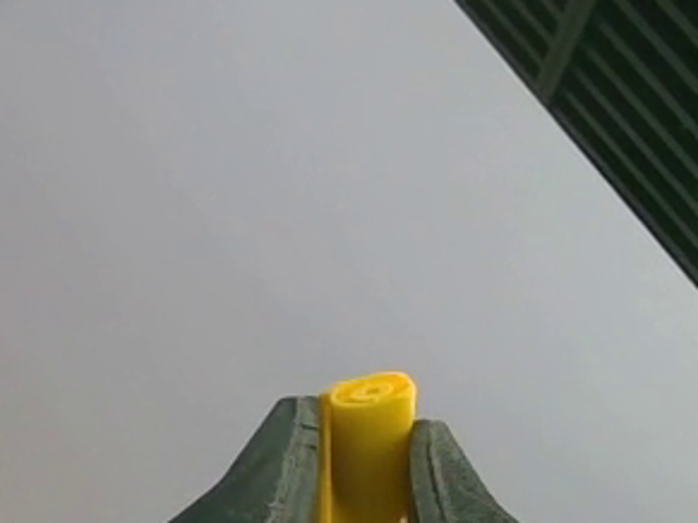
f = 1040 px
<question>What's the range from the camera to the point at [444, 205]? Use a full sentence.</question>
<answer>The camera is separated from the point at [444, 205] by 90.2 cm.</answer>
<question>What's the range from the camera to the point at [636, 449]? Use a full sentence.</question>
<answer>The camera is separated from the point at [636, 449] by 85.0 cm.</answer>
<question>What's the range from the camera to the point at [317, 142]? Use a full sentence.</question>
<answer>The camera is separated from the point at [317, 142] by 91.7 cm.</answer>
